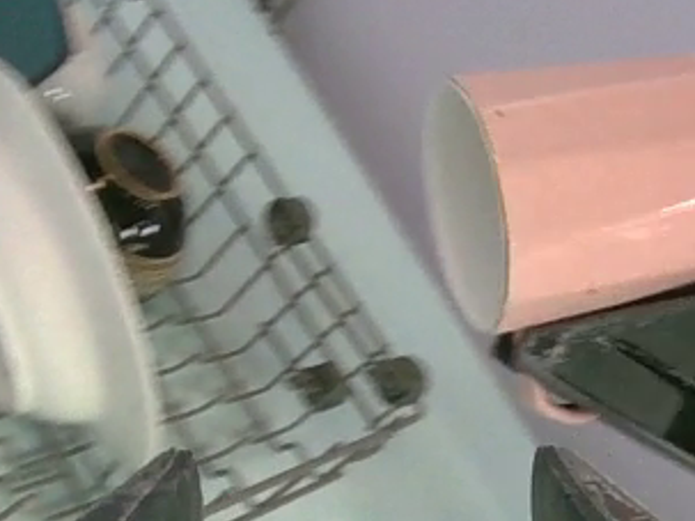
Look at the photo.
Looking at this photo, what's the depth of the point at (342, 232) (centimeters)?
81.1 centimeters.

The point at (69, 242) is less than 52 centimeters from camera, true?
Yes.

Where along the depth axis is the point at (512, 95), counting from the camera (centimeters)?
30.4 centimeters.

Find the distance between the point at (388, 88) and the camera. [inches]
38.4 inches.

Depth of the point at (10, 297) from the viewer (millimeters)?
362 millimeters.

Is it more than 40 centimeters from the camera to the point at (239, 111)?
Yes.

